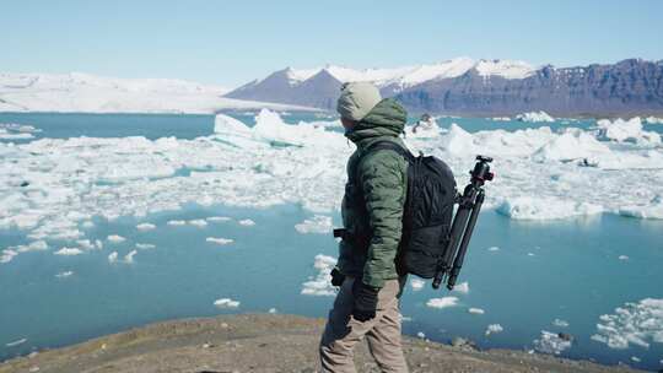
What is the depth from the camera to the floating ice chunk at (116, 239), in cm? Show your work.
Opposite edges: (106, 238), (125, 238)
Real span across the line of sight ≈ 33.3 cm
Span in pixels = 125 − 106 = 19 px
Focal length ≈ 580 px
Distance = focal length × real span ÷ span in pixels = 580 × 33.3 ÷ 19 = 1016.5 cm
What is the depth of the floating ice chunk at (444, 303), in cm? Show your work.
Opposite edges: (425, 304), (458, 300)
Real span across the line of sight ≈ 40.4 cm
Span in pixels = √((458 − 425)² + (304 − 300)²) = 33 px
Distance = focal length × real span ÷ span in pixels = 580 × 40.4 ÷ 33 = 710.1 cm
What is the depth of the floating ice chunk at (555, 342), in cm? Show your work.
Opposite edges: (533, 341), (571, 346)
Real span across the line of sight ≈ 39.6 cm
Span in pixels = √((571 − 533)² + (346 − 341)²) = 38 px
Distance = focal length × real span ÷ span in pixels = 580 × 39.6 ÷ 38 = 604.4 cm
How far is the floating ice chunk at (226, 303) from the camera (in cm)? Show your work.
Opposite edges: (213, 302), (240, 303)
Real span across the line of sight ≈ 32.5 cm
Span in pixels = √((240 − 213)² + (303 − 302)²) = 27 px
Distance = focal length × real span ÷ span in pixels = 580 × 32.5 ÷ 27 = 698.1 cm
